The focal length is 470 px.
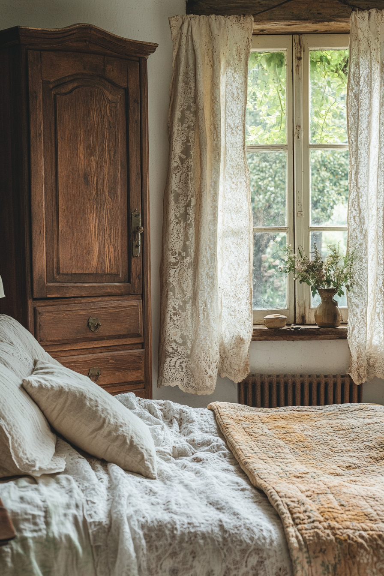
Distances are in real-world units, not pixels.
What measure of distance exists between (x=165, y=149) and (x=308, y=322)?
4.49 ft

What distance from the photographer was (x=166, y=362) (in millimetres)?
2676

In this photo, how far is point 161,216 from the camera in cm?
281

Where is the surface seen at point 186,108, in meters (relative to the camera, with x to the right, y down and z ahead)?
(-0.03, -1.01, 2.66)

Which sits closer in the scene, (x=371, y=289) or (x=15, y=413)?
(x=15, y=413)

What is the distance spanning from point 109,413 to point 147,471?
0.17 m

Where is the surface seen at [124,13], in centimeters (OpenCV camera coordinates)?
(-39, -159, 273)

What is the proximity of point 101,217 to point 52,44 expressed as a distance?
0.80m

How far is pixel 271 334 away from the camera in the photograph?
2.77 metres

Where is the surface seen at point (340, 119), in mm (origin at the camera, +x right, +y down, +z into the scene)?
(911, -1035, 2895)

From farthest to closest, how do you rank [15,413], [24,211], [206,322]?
[206,322], [24,211], [15,413]

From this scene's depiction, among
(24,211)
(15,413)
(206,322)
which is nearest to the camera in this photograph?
(15,413)

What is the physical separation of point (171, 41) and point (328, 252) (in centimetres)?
157

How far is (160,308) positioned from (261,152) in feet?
3.75

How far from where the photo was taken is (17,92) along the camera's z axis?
2.12 m

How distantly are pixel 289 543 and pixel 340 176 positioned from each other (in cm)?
245

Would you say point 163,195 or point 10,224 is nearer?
point 10,224

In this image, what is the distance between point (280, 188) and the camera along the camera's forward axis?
115 inches

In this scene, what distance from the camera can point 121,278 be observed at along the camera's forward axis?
2.33 metres

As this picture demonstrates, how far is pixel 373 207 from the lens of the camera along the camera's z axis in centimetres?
273

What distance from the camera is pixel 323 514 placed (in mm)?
963

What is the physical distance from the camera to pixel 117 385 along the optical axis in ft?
7.59
